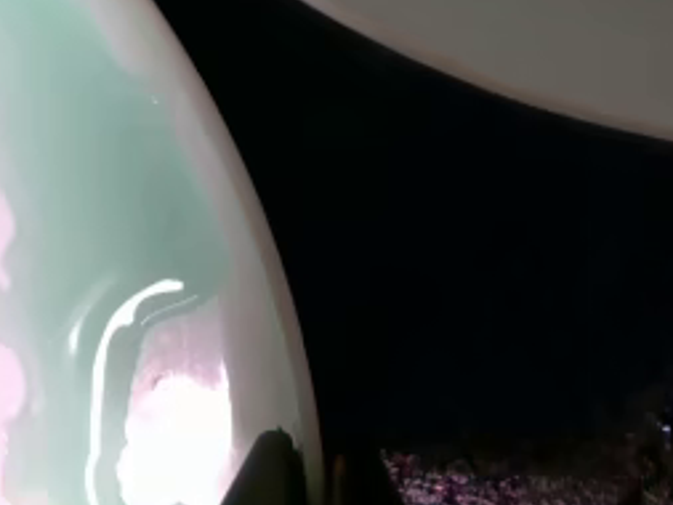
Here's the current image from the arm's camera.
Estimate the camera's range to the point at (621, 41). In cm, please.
8.9 centimetres from the camera.
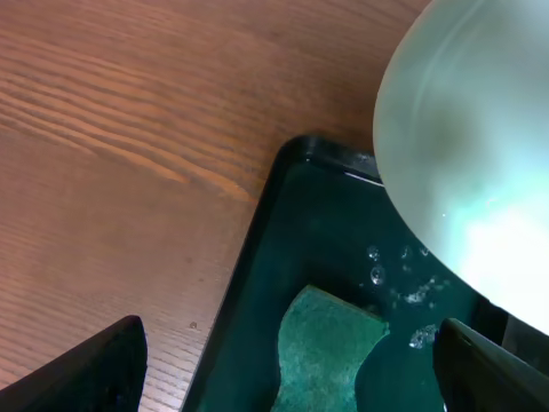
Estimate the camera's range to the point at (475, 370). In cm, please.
7.4 centimetres from the camera.
